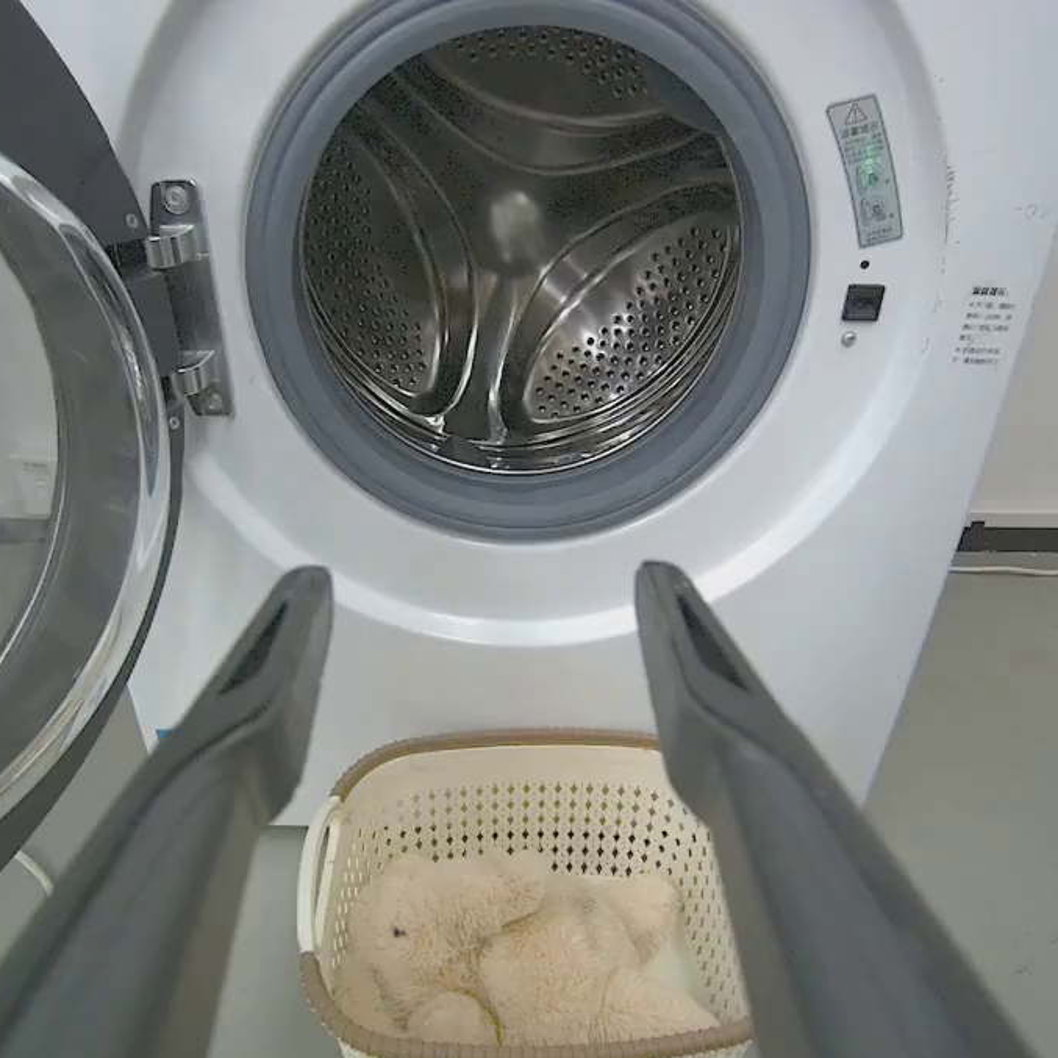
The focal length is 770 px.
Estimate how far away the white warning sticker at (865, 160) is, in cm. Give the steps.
Physical span: about 7.9 cm
Opposite edges: (851, 101), (885, 240)
Apparent span = sqrt((885 - 851)^2 + (240 - 101)^2) = 143 px
Distance = focal length * physical span / apparent span = 770 * 7.9 / 143 = 42.5 cm
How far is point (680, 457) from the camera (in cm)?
51.5
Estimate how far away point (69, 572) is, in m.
0.374
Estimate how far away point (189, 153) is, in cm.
43.2
